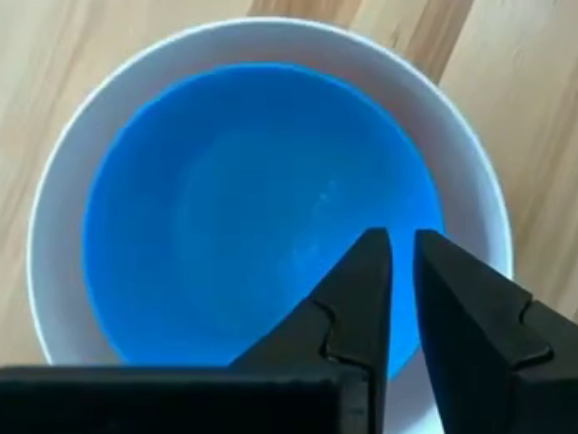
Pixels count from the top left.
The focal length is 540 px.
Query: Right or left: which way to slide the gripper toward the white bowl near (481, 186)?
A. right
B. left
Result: A.
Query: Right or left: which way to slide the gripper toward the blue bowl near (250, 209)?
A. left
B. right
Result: A.
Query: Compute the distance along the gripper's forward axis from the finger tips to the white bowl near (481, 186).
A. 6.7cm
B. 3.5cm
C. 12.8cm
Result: A.
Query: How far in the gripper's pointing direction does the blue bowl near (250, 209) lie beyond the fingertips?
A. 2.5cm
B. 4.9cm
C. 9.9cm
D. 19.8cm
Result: C.
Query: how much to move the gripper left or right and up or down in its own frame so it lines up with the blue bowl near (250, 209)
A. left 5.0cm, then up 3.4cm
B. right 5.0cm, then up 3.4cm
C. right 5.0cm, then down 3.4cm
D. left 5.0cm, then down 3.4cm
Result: D.
